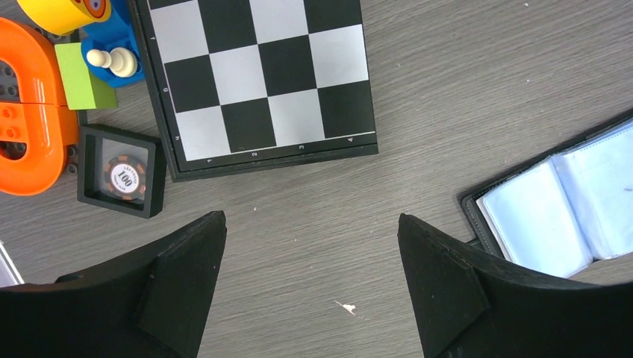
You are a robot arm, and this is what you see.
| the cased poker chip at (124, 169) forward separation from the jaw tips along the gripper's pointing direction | 4.3 in. |
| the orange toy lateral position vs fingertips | Left by 8.9 in. |
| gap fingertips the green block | 8.8 in. |
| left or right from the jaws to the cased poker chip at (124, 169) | Left. |
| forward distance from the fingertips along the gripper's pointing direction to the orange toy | 4.9 in. |
